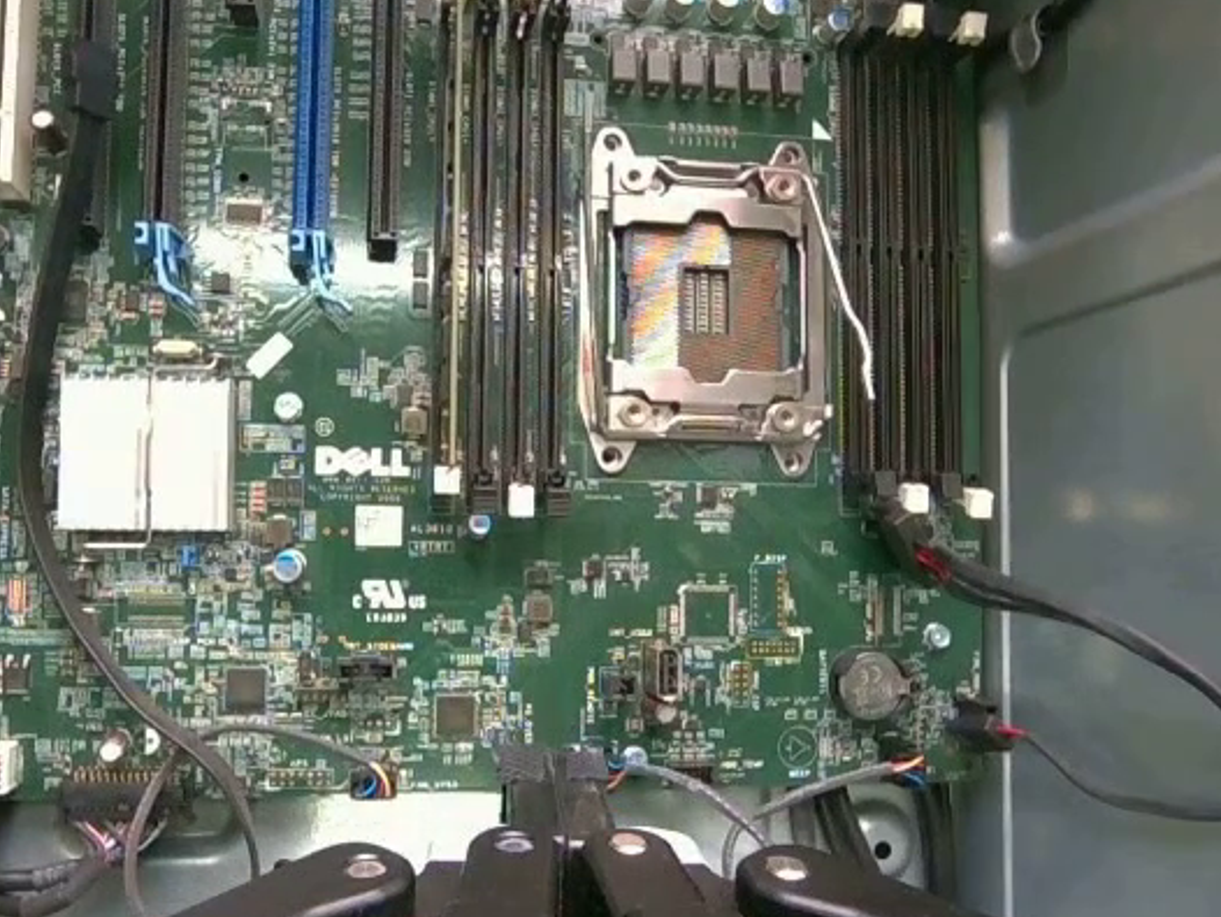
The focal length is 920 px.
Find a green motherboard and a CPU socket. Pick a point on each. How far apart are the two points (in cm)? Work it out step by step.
Green motherboard: pixel (395, 497), depth ≈ 26.0 cm
CPU socket: pixel (699, 284), depth ≈ 27.2 cm
Difference across the image ≈ 11.0 cm
Depth difference = 27.2 - 26.0 = 1.2 cm
Total distance = sqrt(difference across the image^2 + depth difference^2) = sqrt(11.0^2 + 1.2^2) = 11.1 cm
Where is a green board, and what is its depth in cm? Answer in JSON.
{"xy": [711, 556], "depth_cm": 27.1}
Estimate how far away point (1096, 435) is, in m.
0.242
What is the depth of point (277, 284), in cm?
25.9
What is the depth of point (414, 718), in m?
0.258
